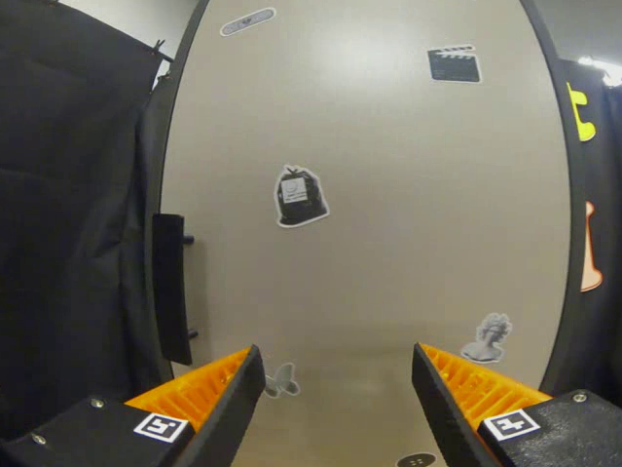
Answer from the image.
The camera is separated from the door at pixel (365, 243) by 23.4cm.
The camera is separated from the spot at (412, 191) by 22.4cm.
The camera is separated from the spot at (347, 293) by 23.9cm.
The camera is separated from the spot at (273, 106) by 24.5cm.
The camera is separated from the spot at (91, 303) by 74.5cm.
The camera is separated from the spot at (562, 103) by 18.4cm.
